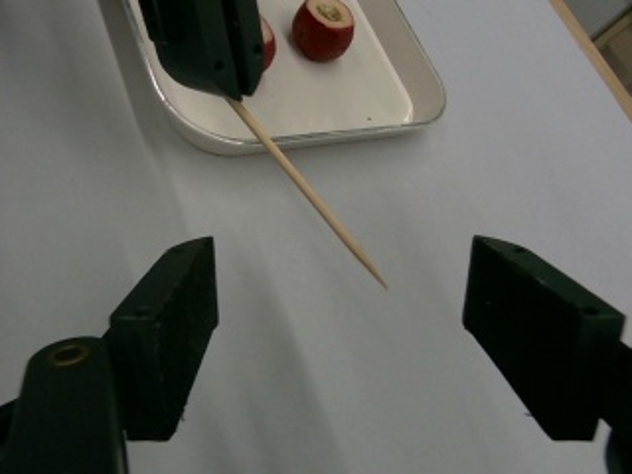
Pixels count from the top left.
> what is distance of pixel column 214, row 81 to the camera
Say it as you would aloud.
Ten centimetres
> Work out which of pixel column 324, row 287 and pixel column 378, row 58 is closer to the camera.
Pixel column 324, row 287
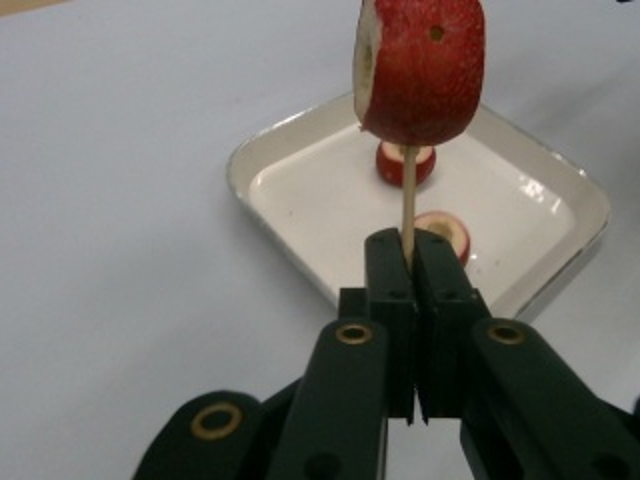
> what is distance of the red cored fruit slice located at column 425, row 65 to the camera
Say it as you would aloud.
Seven centimetres
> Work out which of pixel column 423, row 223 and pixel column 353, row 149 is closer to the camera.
Pixel column 423, row 223
